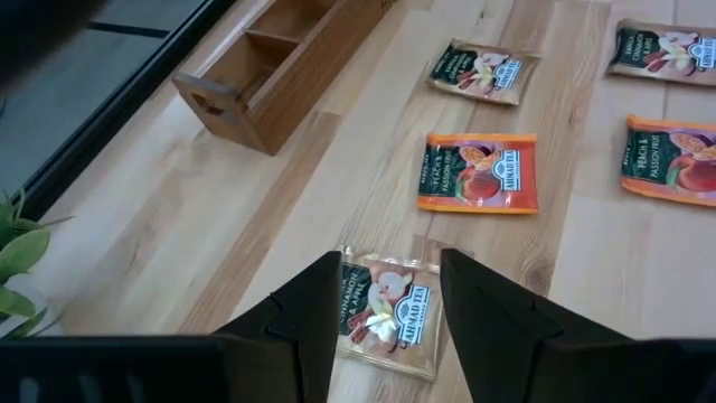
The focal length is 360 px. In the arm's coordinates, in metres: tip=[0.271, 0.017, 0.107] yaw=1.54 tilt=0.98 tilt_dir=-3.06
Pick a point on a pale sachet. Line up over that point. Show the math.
Pale sachet: at (387, 316)
Going straight down, the gripper lands at: (411, 355)
Error right in the image ≈ -0.012 m
Error up in the image ≈ 0.022 m
Image right, in the arm's axes = (cos(yaw), sin(yaw)) = (cos(1.54), sin(1.54)) = (0.031, 1.000)
Image up, in the arm's axes = (-sin(yaw), cos(yaw)) = (-1.000, 0.031)
Move = error right × image right + error up × image up = -0.012 × (0.031, 1.000) + 0.022 × (-1.000, 0.031) = (-0.022, -0.011) m
Goal = tip + move = (0.271, 0.017) + (-0.022, -0.011) = (0.249, 0.006) m
Distance to move = √((-0.022)² + (-0.011)²) = 0.025 m
Lined up already (within 0.02 m)? 0.025 ≥ 0.02, so no
